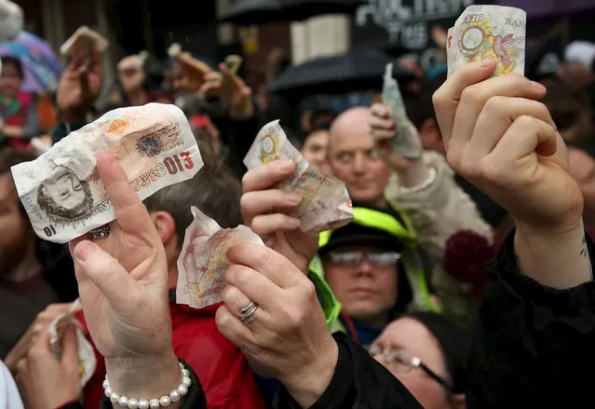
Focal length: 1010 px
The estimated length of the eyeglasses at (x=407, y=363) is 14 centimeters.
